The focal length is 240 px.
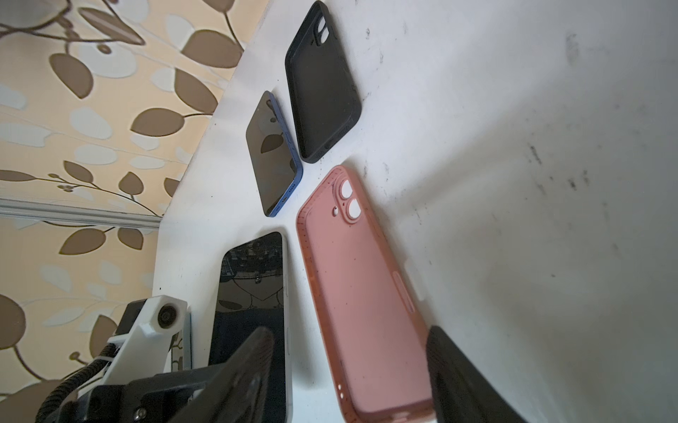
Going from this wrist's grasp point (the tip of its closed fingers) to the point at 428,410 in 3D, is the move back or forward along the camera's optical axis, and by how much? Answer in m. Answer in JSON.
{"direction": "forward", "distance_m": 0.024}

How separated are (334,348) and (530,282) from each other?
12.5 cm

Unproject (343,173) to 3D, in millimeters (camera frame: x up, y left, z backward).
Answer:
(23, 3, -187)

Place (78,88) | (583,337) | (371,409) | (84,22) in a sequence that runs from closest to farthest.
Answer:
(583,337) → (371,409) → (84,22) → (78,88)

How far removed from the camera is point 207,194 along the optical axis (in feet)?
1.482

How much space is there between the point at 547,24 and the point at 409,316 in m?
0.151

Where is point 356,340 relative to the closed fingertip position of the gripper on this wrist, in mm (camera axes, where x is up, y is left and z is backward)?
(-33, -7, -61)

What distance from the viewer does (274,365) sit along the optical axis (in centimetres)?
19.0

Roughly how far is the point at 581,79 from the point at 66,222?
1.085 metres

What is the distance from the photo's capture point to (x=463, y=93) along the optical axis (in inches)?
5.25

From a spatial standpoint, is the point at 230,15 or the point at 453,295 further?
the point at 230,15

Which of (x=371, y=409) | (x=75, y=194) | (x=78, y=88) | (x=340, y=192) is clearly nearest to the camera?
(x=371, y=409)

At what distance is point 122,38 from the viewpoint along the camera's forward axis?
401 millimetres

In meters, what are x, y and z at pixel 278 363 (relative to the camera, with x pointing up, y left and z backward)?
(-0.118, 0.055, -0.189)

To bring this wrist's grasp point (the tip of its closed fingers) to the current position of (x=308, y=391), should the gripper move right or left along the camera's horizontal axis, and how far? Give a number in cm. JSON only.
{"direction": "left", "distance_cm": 2.8}

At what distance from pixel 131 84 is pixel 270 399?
0.580m

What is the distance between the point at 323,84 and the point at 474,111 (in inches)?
5.82

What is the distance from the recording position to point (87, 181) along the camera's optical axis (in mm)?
625

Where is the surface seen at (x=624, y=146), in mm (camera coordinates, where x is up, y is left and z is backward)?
(21, -102, -88)

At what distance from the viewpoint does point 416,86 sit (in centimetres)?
15.6

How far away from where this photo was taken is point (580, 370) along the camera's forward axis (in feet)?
0.283

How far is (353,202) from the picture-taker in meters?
0.178

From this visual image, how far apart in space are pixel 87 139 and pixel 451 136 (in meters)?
0.756

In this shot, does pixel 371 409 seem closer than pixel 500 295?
No

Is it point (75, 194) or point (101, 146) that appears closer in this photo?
point (101, 146)

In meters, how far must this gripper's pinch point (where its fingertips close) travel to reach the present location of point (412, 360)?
0.057

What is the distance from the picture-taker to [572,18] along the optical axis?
0.104m
